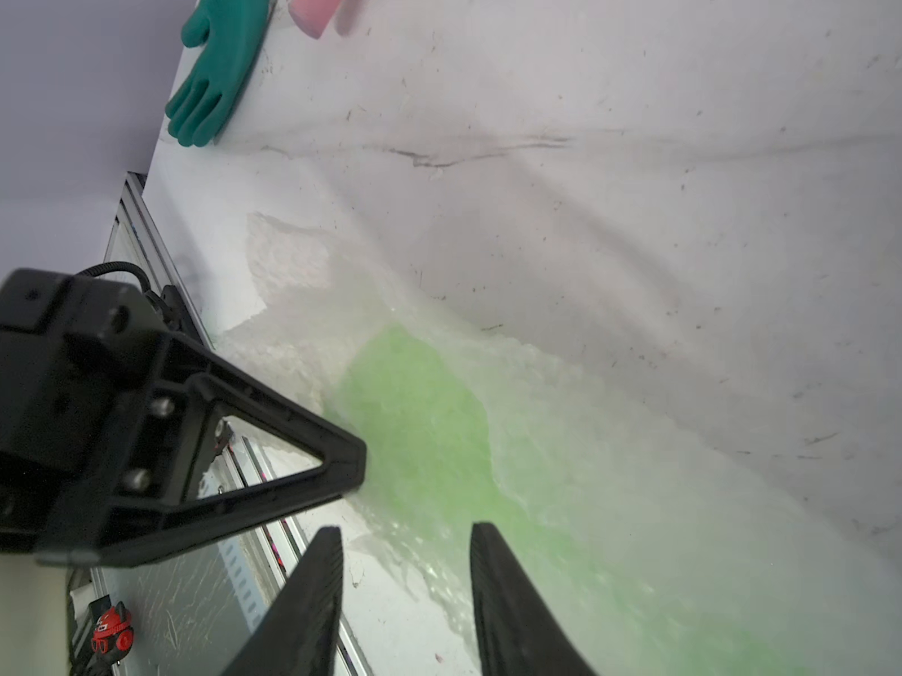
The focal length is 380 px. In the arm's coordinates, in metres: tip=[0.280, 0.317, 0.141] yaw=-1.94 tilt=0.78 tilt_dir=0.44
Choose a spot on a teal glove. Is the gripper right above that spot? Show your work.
Teal glove: at (212, 76)
Spot straight below the gripper: (543, 448)
Error right in the picture ≈ -0.296 m
Error up in the picture ≈ 0.288 m
Picture right, in the arm's axes = (cos(yaw), sin(yaw)) = (cos(-1.94), sin(-1.94)) = (-0.361, -0.933)
Picture up, in the arm's axes = (-sin(yaw), cos(yaw)) = (0.933, -0.361)
Move = error right × picture right + error up × picture up = -0.296 × (-0.361, -0.933) + 0.288 × (0.933, -0.361) = (0.376, 0.172) m
New position = tip + move = (0.280, 0.317) + (0.376, 0.172) = (0.656, 0.489) m
Distance to move = √(0.376² + 0.172²) = 0.413 m
Lined up (within 0.02 m)? 0.413 ≥ 0.02, so no
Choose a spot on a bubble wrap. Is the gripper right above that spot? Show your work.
Bubble wrap: at (569, 421)
Spot straight below the gripper: (543, 448)
Error right in the picture ≈ 0.012 m
Error up in the picture ≈ 0.014 m
Picture right, in the arm's axes = (cos(yaw), sin(yaw)) = (cos(-1.94), sin(-1.94)) = (-0.361, -0.933)
Picture up, in the arm's axes = (-sin(yaw), cos(yaw)) = (0.933, -0.361)
Move = error right × picture right + error up × picture up = 0.012 × (-0.361, -0.933) + 0.014 × (0.933, -0.361) = (0.009, -0.016) m
New position = tip + move = (0.280, 0.317) + (0.009, -0.016) = (0.289, 0.301) m
Distance to move = √(0.009² + (-0.016)²) = 0.018 m
Lined up (within 0.02 m)? 0.018 < 0.02, so yes
